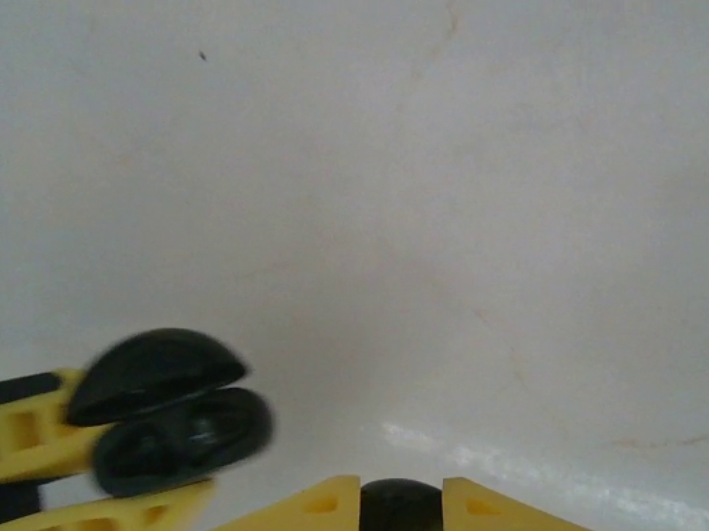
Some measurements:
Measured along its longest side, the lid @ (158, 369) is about 1.5 inches.
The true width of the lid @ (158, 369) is 0.8 inches.
